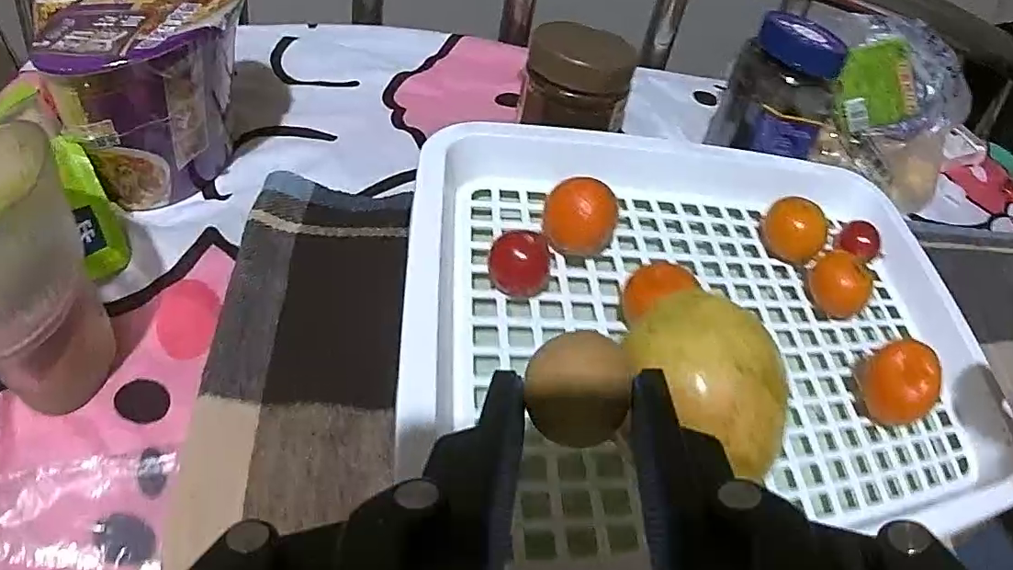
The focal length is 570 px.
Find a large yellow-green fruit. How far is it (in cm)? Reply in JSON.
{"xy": [716, 381], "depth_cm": 17.3}
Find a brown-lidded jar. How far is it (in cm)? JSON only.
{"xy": [579, 77], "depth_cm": 33.7}
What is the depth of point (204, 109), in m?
0.25
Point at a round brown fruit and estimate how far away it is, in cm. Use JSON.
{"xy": [579, 408], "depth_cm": 11.5}
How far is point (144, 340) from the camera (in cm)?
20.7
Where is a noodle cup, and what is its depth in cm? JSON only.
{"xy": [142, 68], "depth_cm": 20.1}
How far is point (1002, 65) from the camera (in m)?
0.58
